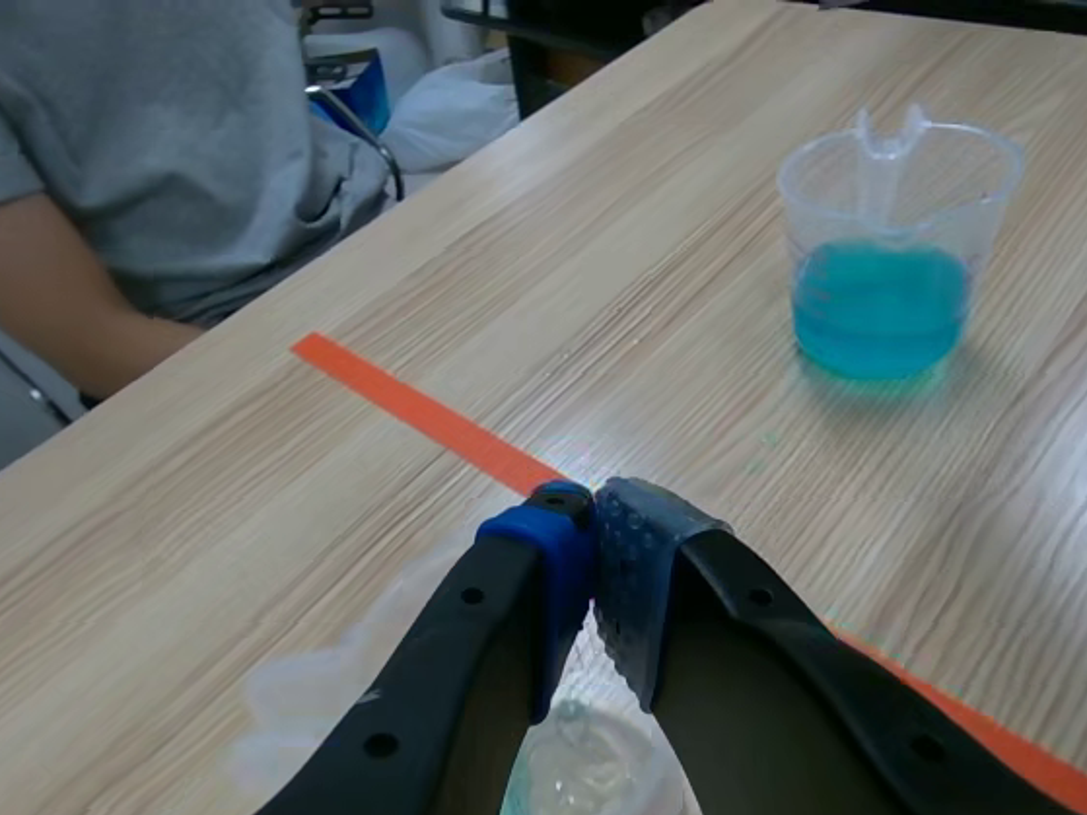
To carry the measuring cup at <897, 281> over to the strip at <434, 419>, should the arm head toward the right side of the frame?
no
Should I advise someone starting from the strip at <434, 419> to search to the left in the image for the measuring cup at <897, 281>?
no
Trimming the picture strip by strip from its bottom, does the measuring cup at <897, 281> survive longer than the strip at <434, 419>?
yes
